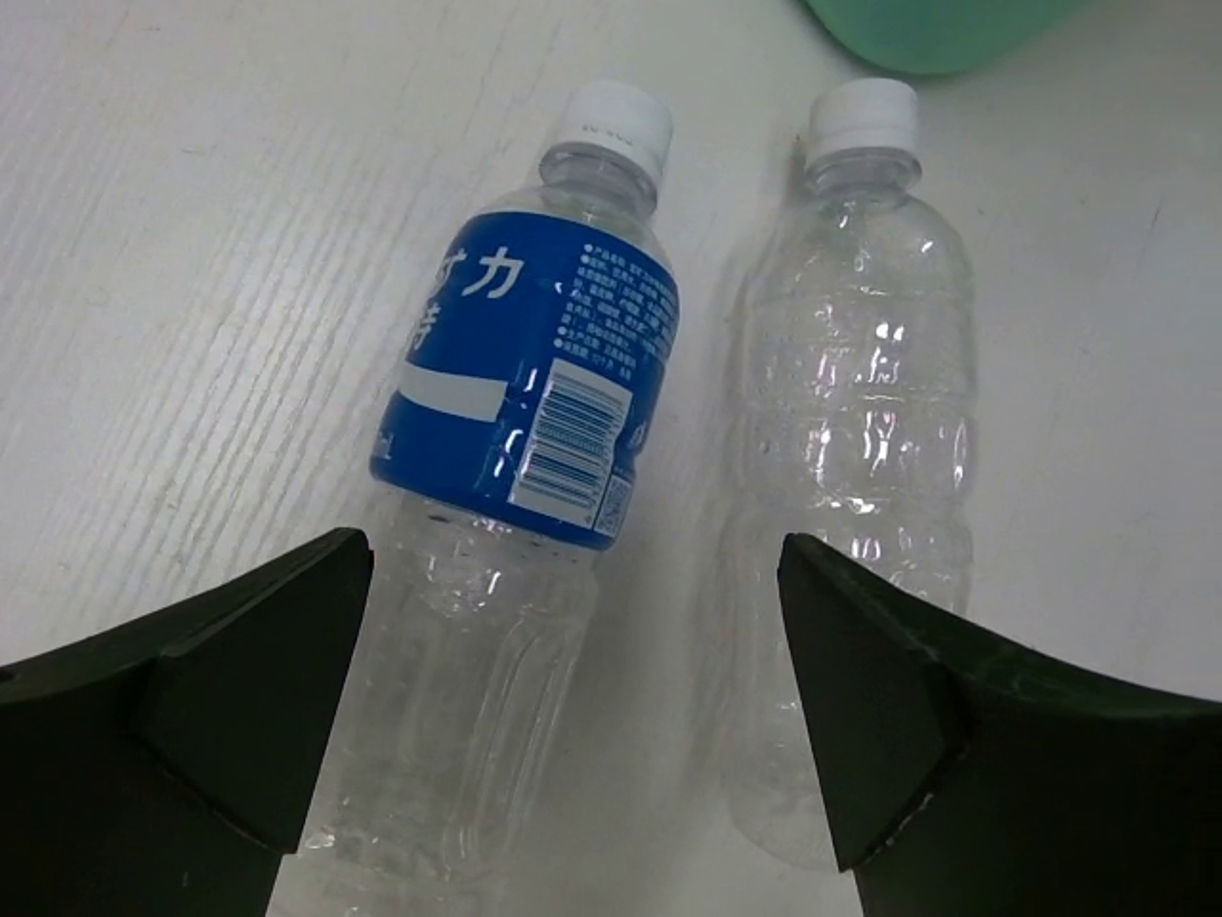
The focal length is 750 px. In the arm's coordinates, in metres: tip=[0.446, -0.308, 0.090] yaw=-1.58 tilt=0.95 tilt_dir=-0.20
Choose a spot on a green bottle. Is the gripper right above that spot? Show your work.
Green bottle: pixel (909, 37)
Where the gripper would land: (557, 545)
Error right in the picture ~ 0.116 m
Error up in the picture ~ 0.151 m
Picture right, in the arm's axes = (cos(yaw), sin(yaw)) = (cos(-1.58), sin(-1.58)) = (-0.009, -1.000)
Picture up, in the arm's axes = (-sin(yaw), cos(yaw)) = (1.000, -0.009)
Move = error right * picture right + error up * picture up = 0.116 * (-0.009, -1.000) + 0.151 * (1.000, -0.009) = (0.150, -0.117) m
New position = tip + move = (0.446, -0.308) + (0.150, -0.117) = (0.596, -0.425) m
Distance to move = sqrt(0.150**2 + (-0.117)**2) = 0.190 m
Lined up (within 0.02 m)? 0.190 >= 0.02, so no
